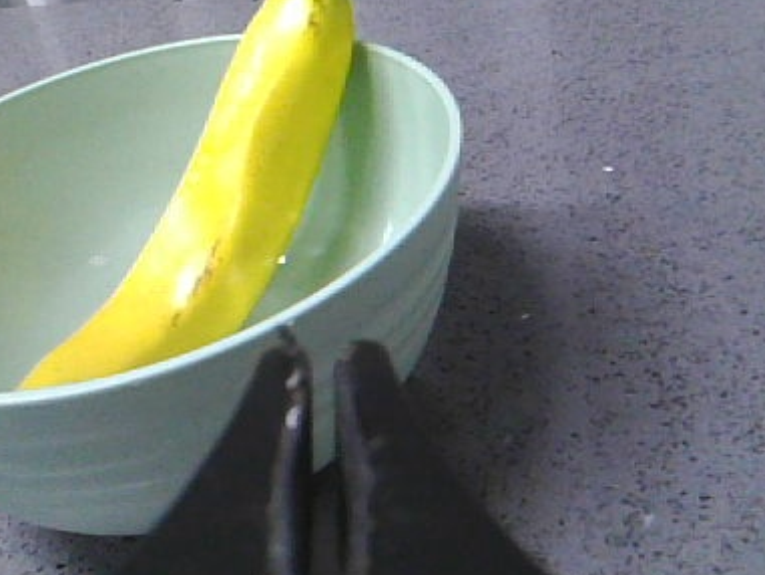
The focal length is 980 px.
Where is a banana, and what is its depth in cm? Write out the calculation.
Location: (205, 264)
Edge pixels: (181, 178), (288, 246)
Span in the image = √((288 − 181)² + (246 − 178)²) = 127 px
Actual span ≈ 4.4 cm
Depth = focal length × actual span / span in the image = 980 × 4.4 / 127 = 34.0 cm
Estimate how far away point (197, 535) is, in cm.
7.6
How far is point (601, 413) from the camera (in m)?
0.302
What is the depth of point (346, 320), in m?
0.229
